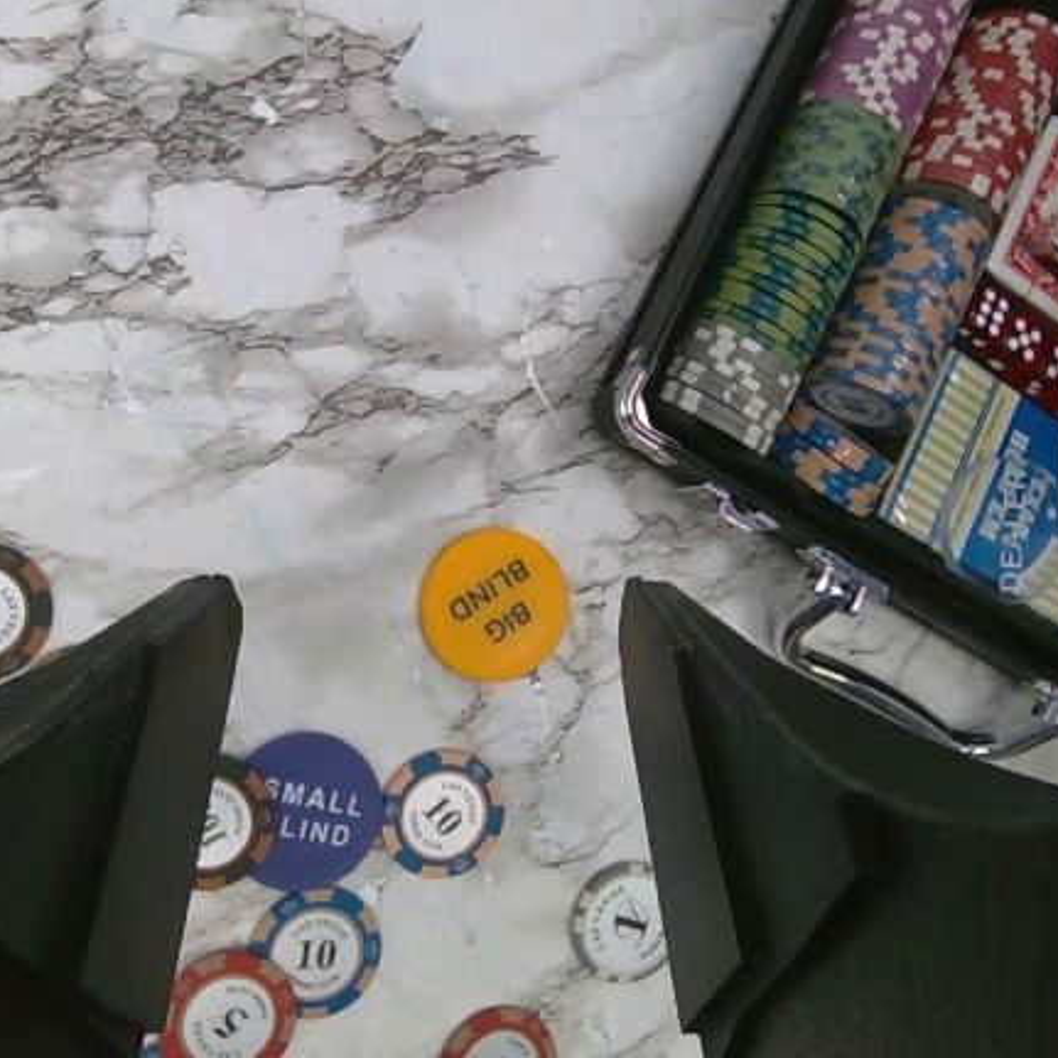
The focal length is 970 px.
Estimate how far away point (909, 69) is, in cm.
29.8
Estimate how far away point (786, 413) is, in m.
0.29
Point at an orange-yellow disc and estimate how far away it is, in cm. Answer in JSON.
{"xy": [492, 602], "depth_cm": 30.6}
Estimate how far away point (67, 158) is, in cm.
27.6
